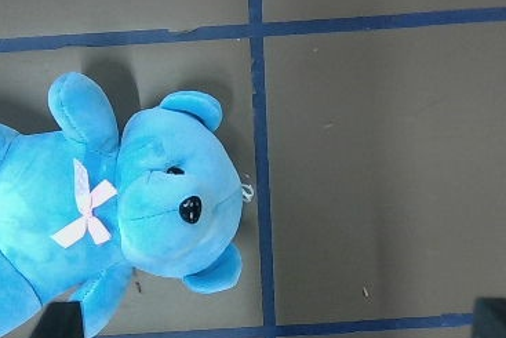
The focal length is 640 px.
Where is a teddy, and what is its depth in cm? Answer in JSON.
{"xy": [88, 207], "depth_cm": 41.4}
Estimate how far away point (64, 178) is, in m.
0.419
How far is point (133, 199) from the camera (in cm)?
40.4
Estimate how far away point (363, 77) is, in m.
0.466
